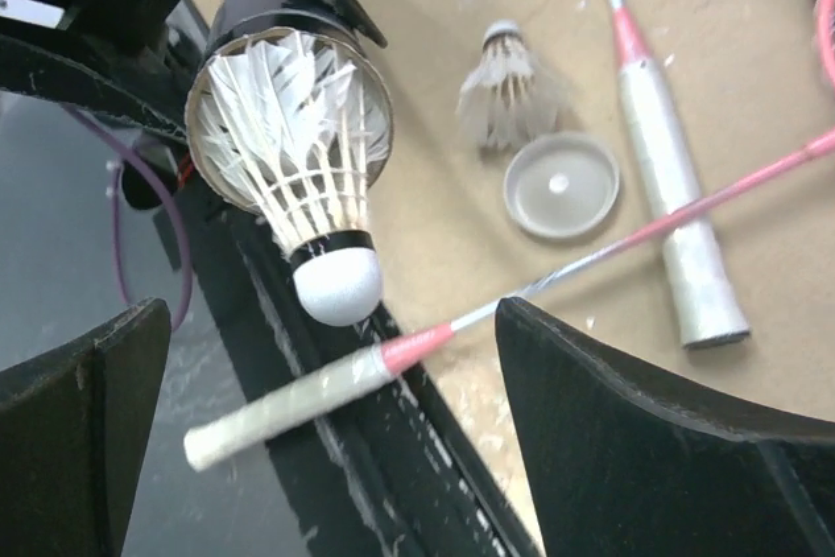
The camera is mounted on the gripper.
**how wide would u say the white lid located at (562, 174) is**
Approx. 2.6 in.

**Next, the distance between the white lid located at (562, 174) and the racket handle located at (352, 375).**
Approx. 7.0 in.

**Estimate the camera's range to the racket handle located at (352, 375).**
Approx. 13.8 in.

